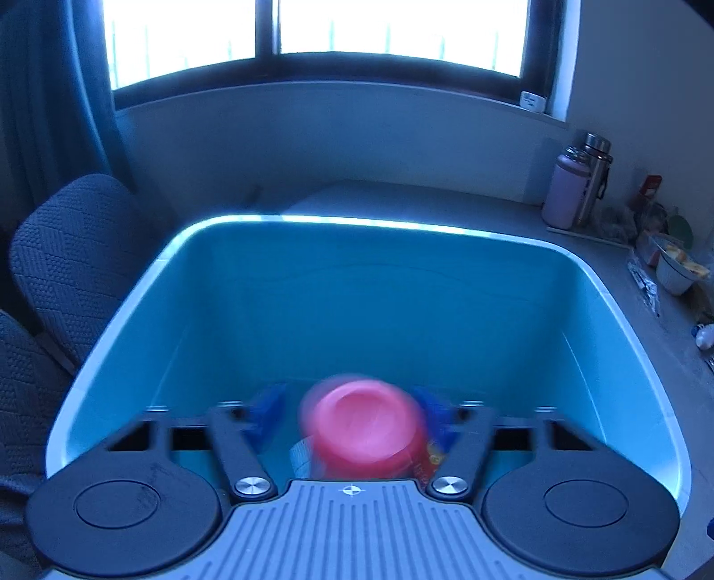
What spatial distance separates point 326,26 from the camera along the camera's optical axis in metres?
0.637

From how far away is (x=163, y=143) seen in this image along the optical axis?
27.64 inches

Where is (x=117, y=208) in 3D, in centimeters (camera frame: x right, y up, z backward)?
(-56.1, 23.4, -61.8)

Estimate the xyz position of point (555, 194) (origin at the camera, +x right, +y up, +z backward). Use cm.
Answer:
(45.1, 25.7, -63.2)

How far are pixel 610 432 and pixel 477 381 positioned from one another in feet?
0.489

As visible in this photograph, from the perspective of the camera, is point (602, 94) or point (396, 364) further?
point (602, 94)

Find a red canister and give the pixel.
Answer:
[369, 437]

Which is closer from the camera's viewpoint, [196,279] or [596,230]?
[196,279]

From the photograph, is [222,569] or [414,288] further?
[414,288]

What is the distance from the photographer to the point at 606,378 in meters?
0.183

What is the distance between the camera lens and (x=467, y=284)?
249 mm

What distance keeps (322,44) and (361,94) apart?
0.251m

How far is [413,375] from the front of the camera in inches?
12.05

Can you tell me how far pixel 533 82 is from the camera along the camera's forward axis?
2.120 feet

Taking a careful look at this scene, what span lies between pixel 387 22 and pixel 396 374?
0.868 m

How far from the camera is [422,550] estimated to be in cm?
4.5

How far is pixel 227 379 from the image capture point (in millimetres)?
289

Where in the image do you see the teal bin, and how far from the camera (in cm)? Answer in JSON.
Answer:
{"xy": [134, 308], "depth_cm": 17.2}

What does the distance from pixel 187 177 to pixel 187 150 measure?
0.079 metres
